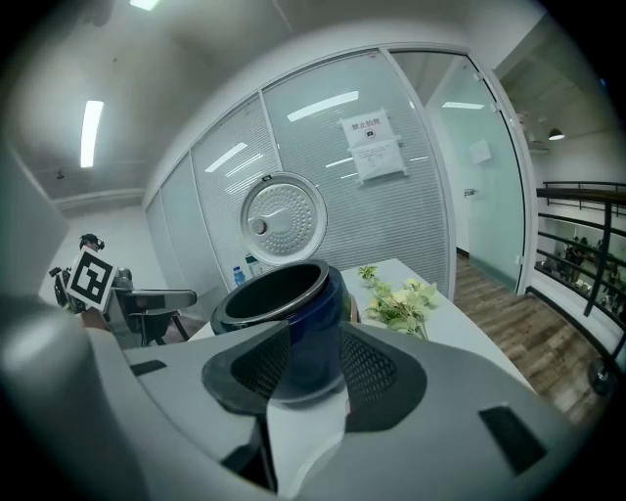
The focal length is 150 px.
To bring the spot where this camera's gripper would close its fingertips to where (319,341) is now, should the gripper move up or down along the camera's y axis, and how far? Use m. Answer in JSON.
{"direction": "down", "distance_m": 0.071}

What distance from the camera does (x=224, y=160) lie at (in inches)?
46.42

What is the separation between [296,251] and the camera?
41.7 centimetres

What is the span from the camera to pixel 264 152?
3.419 ft

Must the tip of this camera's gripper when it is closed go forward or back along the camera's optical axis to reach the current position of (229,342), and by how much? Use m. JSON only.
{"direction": "back", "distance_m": 0.040}

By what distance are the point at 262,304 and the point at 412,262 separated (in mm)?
1051

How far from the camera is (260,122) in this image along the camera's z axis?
98.2 cm

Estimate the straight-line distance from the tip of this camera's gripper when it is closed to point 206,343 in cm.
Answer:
6.7

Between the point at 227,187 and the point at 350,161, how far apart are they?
1.123 m

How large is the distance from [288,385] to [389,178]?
1111mm

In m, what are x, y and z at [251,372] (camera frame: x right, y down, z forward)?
(-0.032, 0.067, 0.063)

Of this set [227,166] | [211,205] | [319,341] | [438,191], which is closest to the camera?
[319,341]

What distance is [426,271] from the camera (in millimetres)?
937

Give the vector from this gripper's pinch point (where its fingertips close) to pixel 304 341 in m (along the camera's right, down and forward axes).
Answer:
(-0.002, 0.067, 0.067)

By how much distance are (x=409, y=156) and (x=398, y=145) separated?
10.1 centimetres

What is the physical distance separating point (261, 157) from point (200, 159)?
2.967ft

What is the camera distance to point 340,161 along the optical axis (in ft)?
3.005

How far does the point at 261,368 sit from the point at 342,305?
16.6cm

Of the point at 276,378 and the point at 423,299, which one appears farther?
the point at 423,299

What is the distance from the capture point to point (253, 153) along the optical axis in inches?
42.19

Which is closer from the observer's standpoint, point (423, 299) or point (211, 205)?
point (423, 299)

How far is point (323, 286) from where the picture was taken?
228mm

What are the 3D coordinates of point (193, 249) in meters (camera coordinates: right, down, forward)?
(-1.561, -0.011, 1.640)

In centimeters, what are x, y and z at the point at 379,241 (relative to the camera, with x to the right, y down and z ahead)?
(47.8, -6.1, 99.0)

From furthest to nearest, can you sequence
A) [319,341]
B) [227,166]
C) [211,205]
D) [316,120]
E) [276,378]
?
[211,205]
[227,166]
[316,120]
[319,341]
[276,378]

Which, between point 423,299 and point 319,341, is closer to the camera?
point 319,341

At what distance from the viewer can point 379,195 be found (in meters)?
0.909
